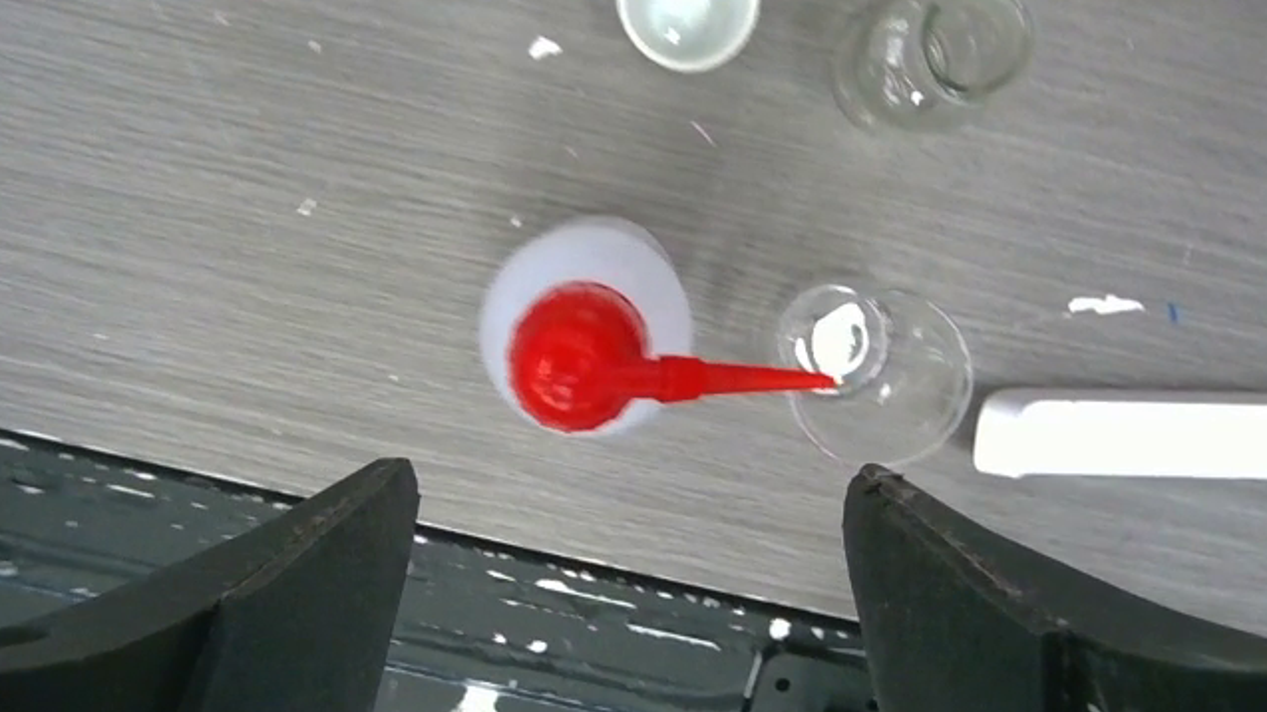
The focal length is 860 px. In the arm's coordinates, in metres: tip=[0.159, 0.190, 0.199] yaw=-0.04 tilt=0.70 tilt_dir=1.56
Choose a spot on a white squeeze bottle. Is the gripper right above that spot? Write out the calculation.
White squeeze bottle: at (589, 358)
Where the gripper would land: (630, 423)
Gap right in the picture ≈ -0.009 m
Gap up in the picture ≈ 0.016 m
Picture right, in the arm's axes = (cos(yaw), sin(yaw)) = (cos(-0.04), sin(-0.04)) = (0.999, -0.040)
Picture up, in the arm's axes = (-sin(yaw), cos(yaw)) = (0.040, 0.999)
Move = gap right × picture right + gap up × picture up = -0.009 × (0.999, -0.040) + 0.016 × (0.040, 0.999) = (-0.008, 0.016) m
Goal = tip + move = (0.159, 0.190) + (-0.008, 0.016) = (0.151, 0.206) m
Distance to move = √((-0.008)² + 0.016²) = 0.018 m
Lined up (within 0.02 m)? 0.018 < 0.02, so yes
